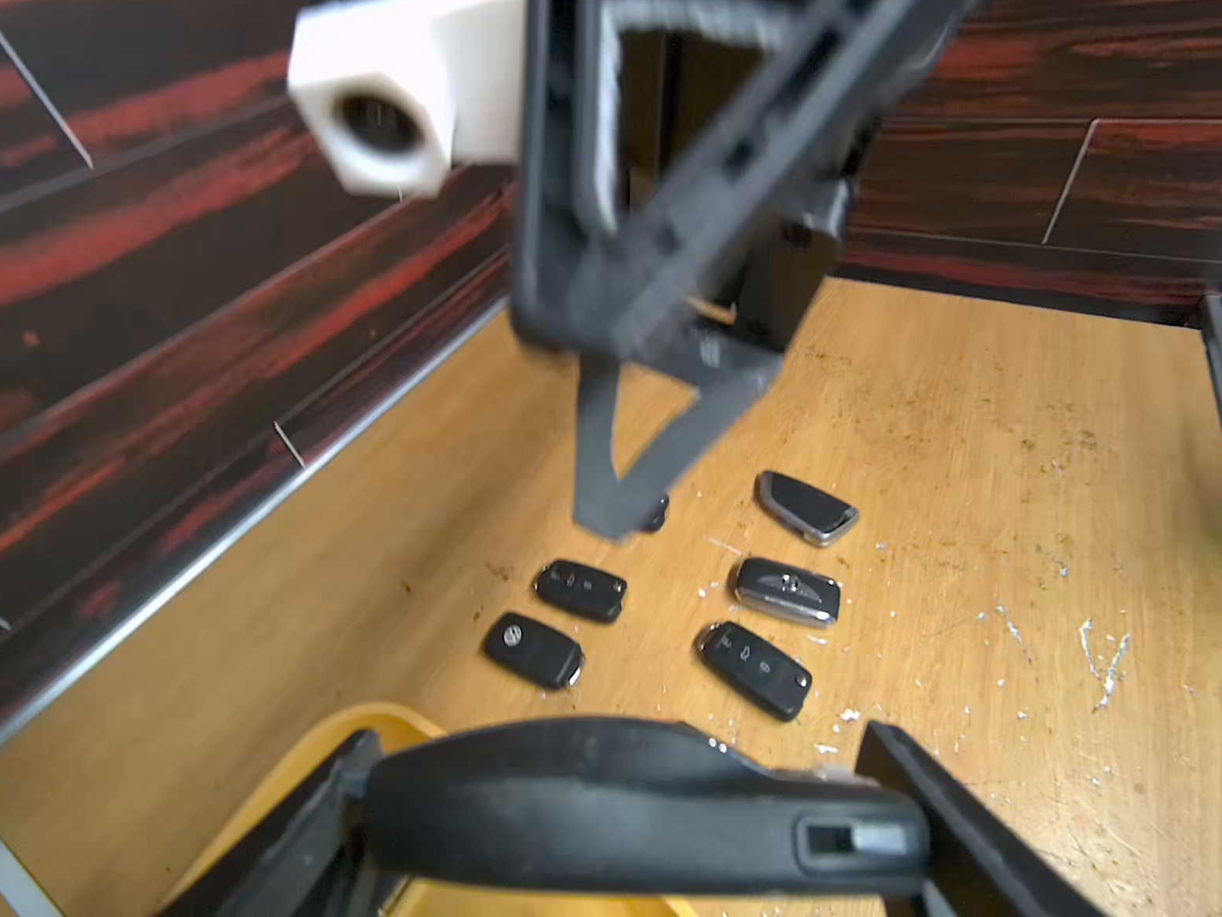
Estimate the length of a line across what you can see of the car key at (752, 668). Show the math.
Real size ≈ 3.4 cm
Opposite edges: (738, 690), (770, 644)
Size in the image = √((770 − 738)² + (690 − 644)²) = 56 px
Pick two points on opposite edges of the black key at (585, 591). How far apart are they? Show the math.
Real size ≈ 6.5 cm
Opposite edges: (539, 574), (622, 605)
Size in the image = √((622 − 539)² + (605 − 574)²) = 89 px
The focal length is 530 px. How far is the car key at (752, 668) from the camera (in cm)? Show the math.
Depth = focal length × real size / size in the image = 530 × 3.4 / 56 = 32.2 cm
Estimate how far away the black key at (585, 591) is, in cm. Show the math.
Depth = focal length × real size / size in the image = 530 × 6.5 / 89 = 38.7 cm
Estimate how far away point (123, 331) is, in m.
0.39
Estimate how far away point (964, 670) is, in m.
0.32
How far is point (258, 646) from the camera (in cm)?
39.3
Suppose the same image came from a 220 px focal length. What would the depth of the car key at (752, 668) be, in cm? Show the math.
Depth = focal length × real size / size in the image = 220 × 3.4 / 56 = 13.4 cm
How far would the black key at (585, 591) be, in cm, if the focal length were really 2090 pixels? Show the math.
Depth = focal length × real size / size in the image = 2090 × 6.5 / 89 = 152.6 cm
